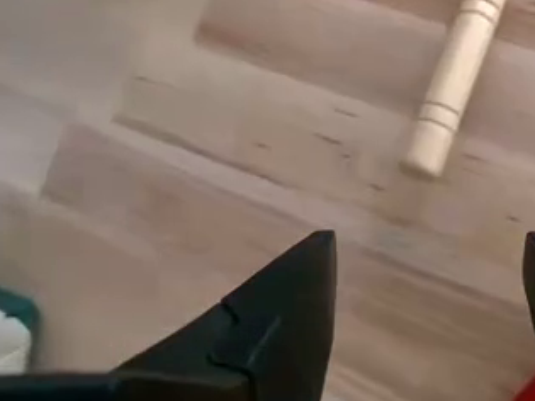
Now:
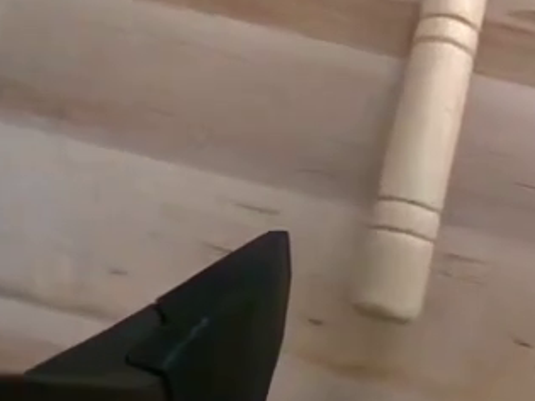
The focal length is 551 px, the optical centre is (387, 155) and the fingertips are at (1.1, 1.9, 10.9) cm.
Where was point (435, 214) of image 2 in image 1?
[457, 115]
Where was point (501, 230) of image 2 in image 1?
[506, 141]
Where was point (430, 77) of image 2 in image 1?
[464, 34]
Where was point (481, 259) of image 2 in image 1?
[490, 160]
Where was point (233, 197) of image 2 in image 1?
[337, 105]
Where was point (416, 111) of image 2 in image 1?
[452, 54]
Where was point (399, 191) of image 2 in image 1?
[436, 98]
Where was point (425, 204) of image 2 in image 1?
[451, 108]
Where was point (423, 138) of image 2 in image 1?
[454, 69]
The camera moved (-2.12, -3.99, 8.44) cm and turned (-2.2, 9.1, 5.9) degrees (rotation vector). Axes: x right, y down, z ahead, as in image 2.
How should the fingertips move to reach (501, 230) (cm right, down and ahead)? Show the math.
In image 1: (506, 141)
Lens distortion: small
Without the rotation = (506, 141) rotated by (2.2, -9.1, -5.9) degrees = (414, 113)
Disparity in y = 113 - 230 = -117 px
Pixels from centre = 113 - 155 = -42 px
Depth = (focal length * move down - pixels from centre * move ahead) / disparity = (551 * (-3.99) - (-42) * 8.44) / (-117) = (-2198.49 - (-354.48)) / (-117) = -1844.01 / (-117) = 15.8 cm
Right of the camera = (x - centre x) * depth / focal length = (501 - 387) * 15.8 / 551 = 3.3 cm
Down from the camera = (y - centre y) * depth / focal length = (230 - 155) * 15.8 / 551 = 2.2 cm
From the fingertips = (right, down, depth) - fingertips = (3.3, 2.2, 15.8) - (1.1, 1.9, 10.9) = (2.2, 0.3, 4.9) cm
Would the fingertips close on that exact spot? no
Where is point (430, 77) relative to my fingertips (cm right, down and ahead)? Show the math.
In image 1: (464, 34)
Lens distortion: small
Without the rotation = (464, 34) rotated by (2.2, -9.1, -5.9) degrees = (363, 10)
Disparity in x = 363 - 430 = -67 px
Pixels from centre = 363 - 387 = -24 px
Depth = (focal length * move right - pixels from centre * move ahead) / disparity = (551 * (-2.12) - (-24) * 8.44) / (-67) = (-1168.12 - (-202.56)) / (-67) = -965.56 / (-67) = 14.4 cm
Right of the camera = (x - centre x) * depth / focal length = (430 - 387) * 14.4 / 551 = 1.1 cm
Down from the camera = (y - centre y) * depth / focal length = (77 - 155) * 14.4 / 551 = -2.0 cm
From the fingertips = (right, down, depth) - fingertips = (1.1, -2.0, 14.4) - (1.1, 1.9, 10.9) = (0.0, -3.9, 3.5) cm
Would the fingertips close on that exact spot? no
